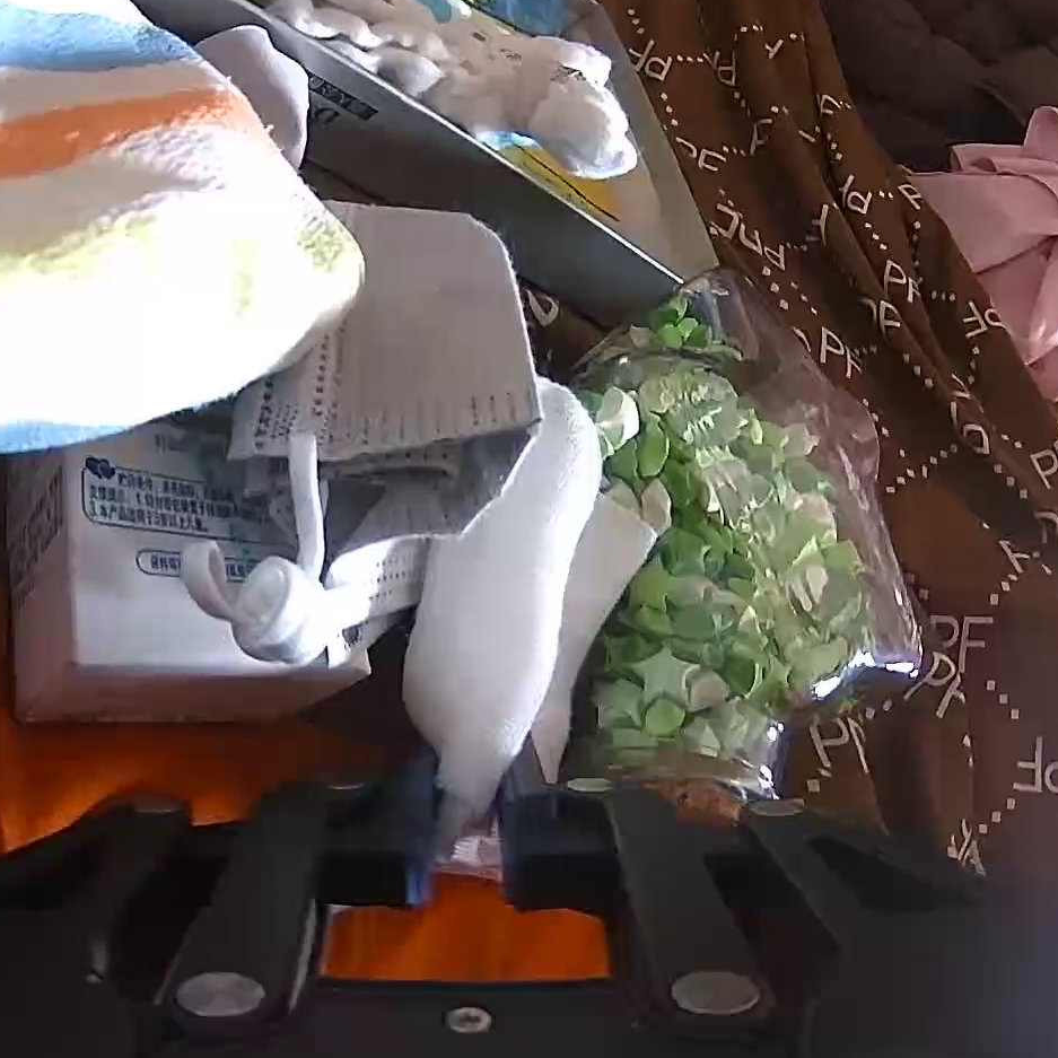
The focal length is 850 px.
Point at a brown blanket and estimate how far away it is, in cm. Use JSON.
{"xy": [1052, 740], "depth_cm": 29.7}
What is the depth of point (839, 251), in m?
0.422
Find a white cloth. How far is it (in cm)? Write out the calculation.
Position in the image: (481, 654)
Endpoints: (423, 590), (560, 623)
Span in pixels = sqrt((560 - 423)**2 + (623 - 590)**2) = 141 px
Real span ~ 2.1 cm
Distance = focal length * real span / span in pixels = 850 * 2.1 / 141 = 12.7 cm
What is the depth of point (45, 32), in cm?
8.4
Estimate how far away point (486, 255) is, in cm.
15.6
